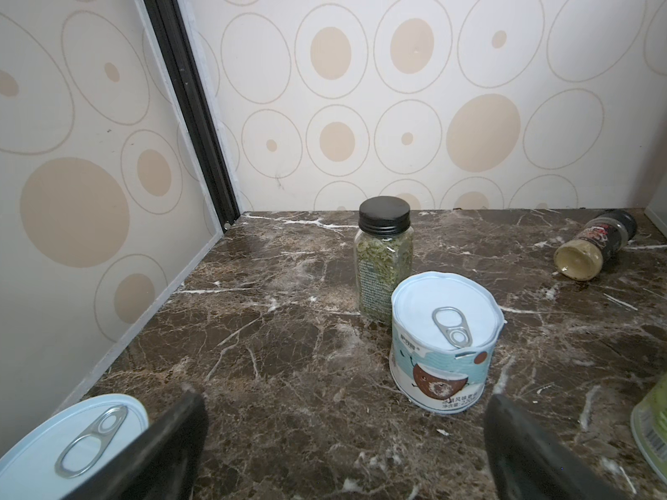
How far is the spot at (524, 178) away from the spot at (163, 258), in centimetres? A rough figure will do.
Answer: The direct distance between the spot at (524, 178) and the spot at (163, 258) works out to 56 cm.
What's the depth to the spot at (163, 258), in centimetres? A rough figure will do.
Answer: From where the picture was taken, the spot at (163, 258) is about 41 cm away.
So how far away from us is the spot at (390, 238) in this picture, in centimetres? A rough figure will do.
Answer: The depth of the spot at (390, 238) is 22 cm.
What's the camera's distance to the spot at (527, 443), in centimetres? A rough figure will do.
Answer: Measured from the camera, the spot at (527, 443) is 7 cm away.
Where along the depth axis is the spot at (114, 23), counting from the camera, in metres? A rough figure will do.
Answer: The distance from the camera to the spot at (114, 23) is 0.34 m.
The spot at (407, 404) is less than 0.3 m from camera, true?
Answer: Yes
